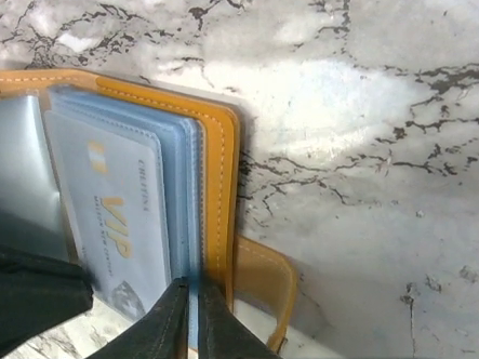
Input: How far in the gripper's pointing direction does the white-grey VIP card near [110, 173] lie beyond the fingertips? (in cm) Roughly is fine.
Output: I'd say 2cm.
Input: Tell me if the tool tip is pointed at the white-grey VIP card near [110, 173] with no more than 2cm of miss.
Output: No
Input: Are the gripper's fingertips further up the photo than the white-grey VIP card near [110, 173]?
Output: No.
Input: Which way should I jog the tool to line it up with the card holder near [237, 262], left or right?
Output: right
